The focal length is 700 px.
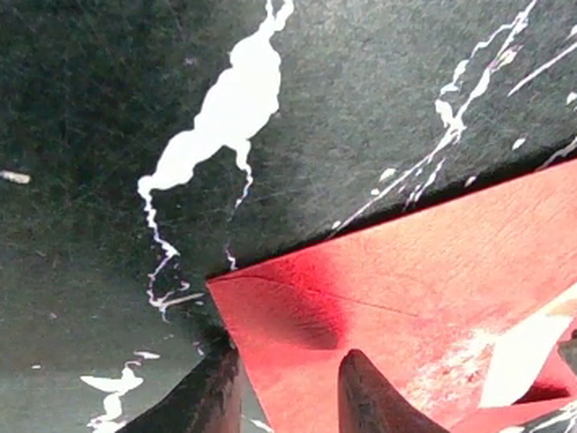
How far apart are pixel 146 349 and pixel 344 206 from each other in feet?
0.157

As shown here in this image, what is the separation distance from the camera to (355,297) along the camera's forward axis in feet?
0.463

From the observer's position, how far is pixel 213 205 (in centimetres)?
10.7

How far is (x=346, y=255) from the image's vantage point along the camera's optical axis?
0.129 metres

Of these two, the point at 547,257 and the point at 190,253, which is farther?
the point at 547,257

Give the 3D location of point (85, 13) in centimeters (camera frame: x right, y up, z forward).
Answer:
(-2.1, 2.1, 7.6)

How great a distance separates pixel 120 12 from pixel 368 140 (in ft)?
0.146

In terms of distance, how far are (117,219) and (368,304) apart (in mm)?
61

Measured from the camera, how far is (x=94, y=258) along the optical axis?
10.7cm

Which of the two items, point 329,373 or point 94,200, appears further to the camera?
point 329,373

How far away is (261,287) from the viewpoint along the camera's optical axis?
0.129m

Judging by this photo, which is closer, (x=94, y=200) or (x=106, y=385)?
(x=94, y=200)

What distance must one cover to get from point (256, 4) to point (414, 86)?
3.0 centimetres

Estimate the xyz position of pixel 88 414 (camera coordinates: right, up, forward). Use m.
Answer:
(-0.043, -0.042, 0.147)

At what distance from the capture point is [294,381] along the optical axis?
162mm

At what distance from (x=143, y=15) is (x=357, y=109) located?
35 millimetres

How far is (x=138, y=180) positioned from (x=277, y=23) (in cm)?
2.9

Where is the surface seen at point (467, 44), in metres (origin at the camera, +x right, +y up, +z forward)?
(0.025, 0.024, 0.099)

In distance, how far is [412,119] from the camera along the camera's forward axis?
10.8cm

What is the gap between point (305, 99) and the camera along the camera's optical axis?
9.7cm

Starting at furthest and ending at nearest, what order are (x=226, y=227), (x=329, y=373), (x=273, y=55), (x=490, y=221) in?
1. (x=329, y=373)
2. (x=490, y=221)
3. (x=226, y=227)
4. (x=273, y=55)

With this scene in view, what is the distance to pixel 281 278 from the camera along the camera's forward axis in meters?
0.128

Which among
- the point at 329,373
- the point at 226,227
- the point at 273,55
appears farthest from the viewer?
the point at 329,373
